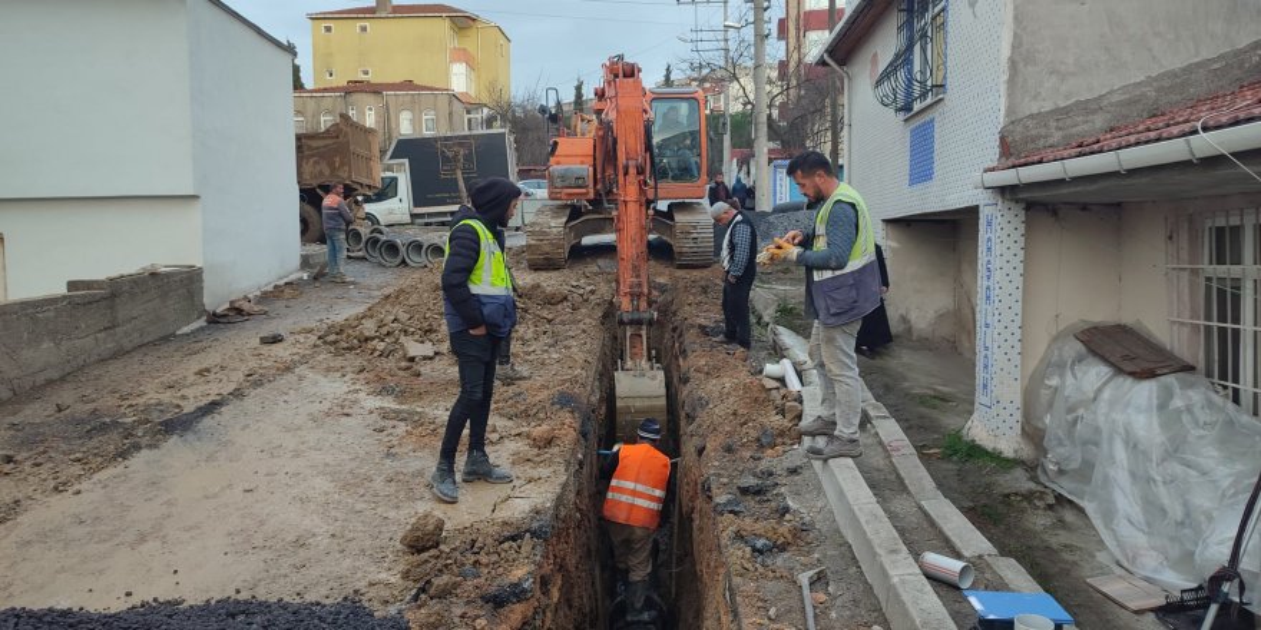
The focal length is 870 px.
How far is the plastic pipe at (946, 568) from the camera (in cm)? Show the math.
Opposite edges: (918, 558), (974, 580)
Actual size ≈ 28.7 cm
Apparent size = √((974 − 918)² + (580 − 558)²) = 60 px
Distance from the camera = focal length × actual size / apparent size = 870 × 28.7 / 60 = 416.1 cm
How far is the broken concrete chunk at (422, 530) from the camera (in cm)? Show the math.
Opposite edges: (400, 537), (442, 537)
Actual size ≈ 22.7 cm
Apparent size = 442 − 400 = 42 px
Distance from the camera = focal length × actual size / apparent size = 870 × 22.7 / 42 = 470.2 cm
